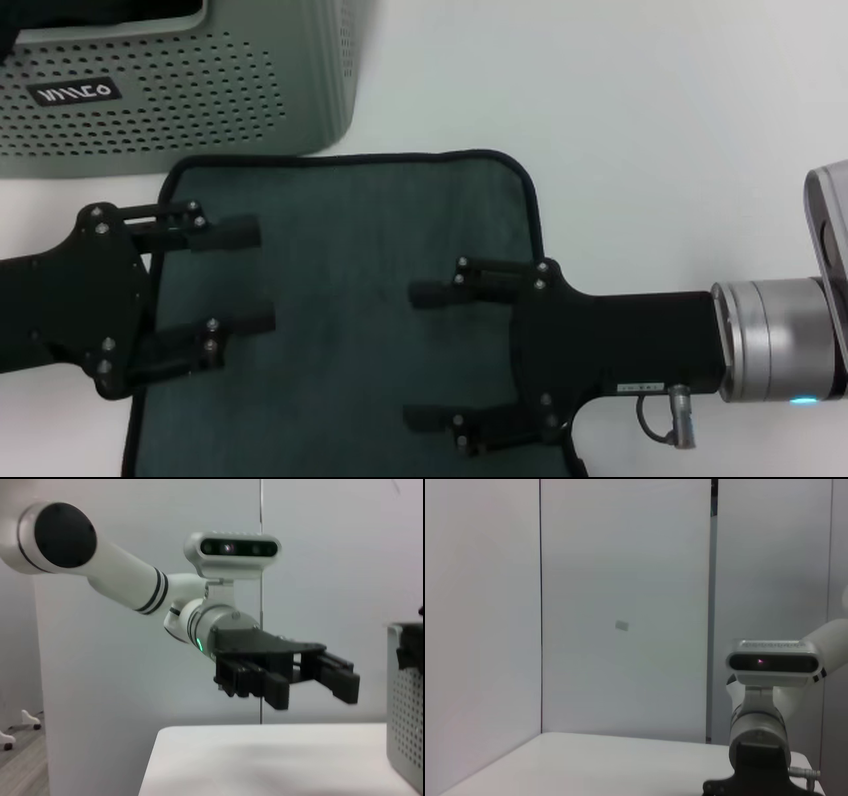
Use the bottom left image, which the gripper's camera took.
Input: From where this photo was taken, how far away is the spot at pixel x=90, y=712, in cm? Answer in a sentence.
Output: The z-distance from the camera to the spot at pixel x=90, y=712 is 75.7 centimetres.
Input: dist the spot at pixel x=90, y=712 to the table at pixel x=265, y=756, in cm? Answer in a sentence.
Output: The 3D distance between the spot at pixel x=90, y=712 and the table at pixel x=265, y=756 comes to 34.7 centimetres.
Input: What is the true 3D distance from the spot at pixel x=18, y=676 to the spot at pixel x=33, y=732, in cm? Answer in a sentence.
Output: The estimated distance from the spot at pixel x=33, y=732 to the spot at pixel x=18, y=676 is 38.5 centimetres.
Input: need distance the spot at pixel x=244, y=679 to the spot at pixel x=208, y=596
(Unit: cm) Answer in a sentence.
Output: The segment joining the spot at pixel x=244, y=679 and the spot at pixel x=208, y=596 has a length of 16.1 centimetres.
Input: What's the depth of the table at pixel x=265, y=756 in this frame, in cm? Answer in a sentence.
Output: The camera depth at the table at pixel x=265, y=756 is 60.4 centimetres.
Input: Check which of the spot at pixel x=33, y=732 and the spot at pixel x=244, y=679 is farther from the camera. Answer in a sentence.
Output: Checking the spot at pixel x=33, y=732 against the spot at pixel x=244, y=679, the farther from the camera turns out to be the spot at pixel x=33, y=732.
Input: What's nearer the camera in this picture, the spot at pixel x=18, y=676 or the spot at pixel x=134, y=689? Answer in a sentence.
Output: Checking the spot at pixel x=18, y=676 against the spot at pixel x=134, y=689, the one with less depth is the spot at pixel x=134, y=689.
